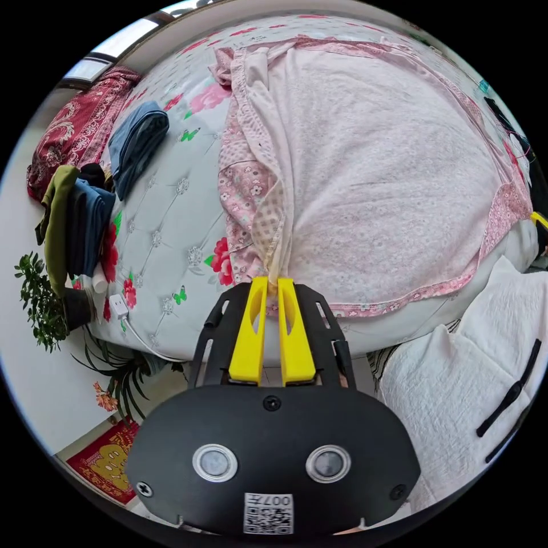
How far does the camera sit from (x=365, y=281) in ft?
0.569

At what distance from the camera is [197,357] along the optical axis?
0.215 feet

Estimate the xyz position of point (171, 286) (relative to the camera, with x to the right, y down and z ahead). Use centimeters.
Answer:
(-17.8, 1.1, 24.1)

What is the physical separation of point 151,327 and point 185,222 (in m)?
0.231

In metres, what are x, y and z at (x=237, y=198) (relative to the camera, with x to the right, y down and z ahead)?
(-0.044, -0.093, 0.170)

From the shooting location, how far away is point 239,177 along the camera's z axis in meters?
0.161

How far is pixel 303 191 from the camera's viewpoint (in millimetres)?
165

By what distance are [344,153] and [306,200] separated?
8.4cm

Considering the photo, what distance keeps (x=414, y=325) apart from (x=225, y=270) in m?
0.266

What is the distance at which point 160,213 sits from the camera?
23.3cm

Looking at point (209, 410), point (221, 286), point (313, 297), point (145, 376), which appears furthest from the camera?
point (145, 376)

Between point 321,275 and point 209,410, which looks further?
point 321,275

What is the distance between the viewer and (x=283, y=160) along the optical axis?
16.1 cm

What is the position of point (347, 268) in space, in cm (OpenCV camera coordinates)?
(8.4, -1.3, 17.7)

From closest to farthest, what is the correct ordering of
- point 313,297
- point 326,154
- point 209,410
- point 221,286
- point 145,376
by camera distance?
point 209,410 → point 313,297 → point 326,154 → point 221,286 → point 145,376

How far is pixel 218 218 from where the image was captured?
0.206m

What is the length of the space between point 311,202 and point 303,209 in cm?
1.2

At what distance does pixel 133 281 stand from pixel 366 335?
45.0 centimetres

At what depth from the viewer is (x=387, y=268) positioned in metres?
0.165

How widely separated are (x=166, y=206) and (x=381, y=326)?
0.380 metres

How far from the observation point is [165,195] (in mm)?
226

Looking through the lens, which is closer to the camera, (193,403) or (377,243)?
(193,403)

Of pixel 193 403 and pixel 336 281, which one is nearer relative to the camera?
pixel 193 403
